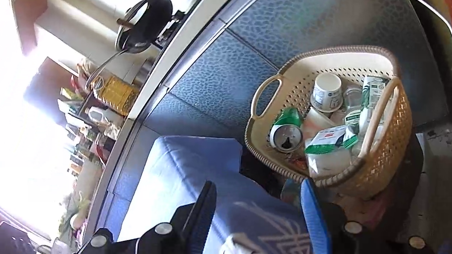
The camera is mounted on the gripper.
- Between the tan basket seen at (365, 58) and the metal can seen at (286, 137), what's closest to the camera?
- The nearer to the camera, of the tan basket seen at (365, 58) and the metal can seen at (286, 137), is the tan basket.
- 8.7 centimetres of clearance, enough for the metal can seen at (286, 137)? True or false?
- True.
